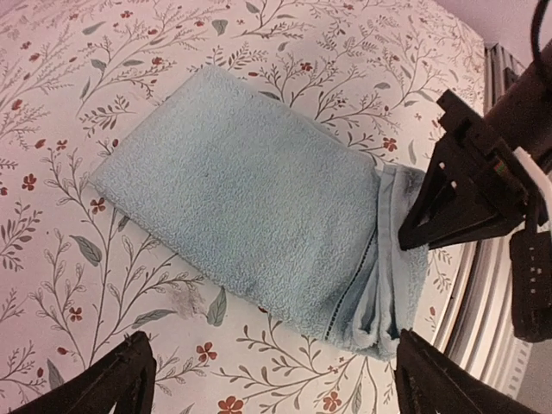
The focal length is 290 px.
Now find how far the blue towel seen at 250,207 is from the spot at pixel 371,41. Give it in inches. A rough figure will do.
That's roughly 12 inches.
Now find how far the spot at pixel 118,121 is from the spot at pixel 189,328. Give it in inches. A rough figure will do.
That's roughly 7 inches.
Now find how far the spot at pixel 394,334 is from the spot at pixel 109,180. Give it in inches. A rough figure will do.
That's roughly 10 inches.
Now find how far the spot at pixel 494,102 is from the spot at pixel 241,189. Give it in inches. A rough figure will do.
That's roughly 18 inches.
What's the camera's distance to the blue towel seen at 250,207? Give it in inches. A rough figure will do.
The depth is 9 inches.
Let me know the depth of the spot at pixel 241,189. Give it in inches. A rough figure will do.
9 inches, roughly.
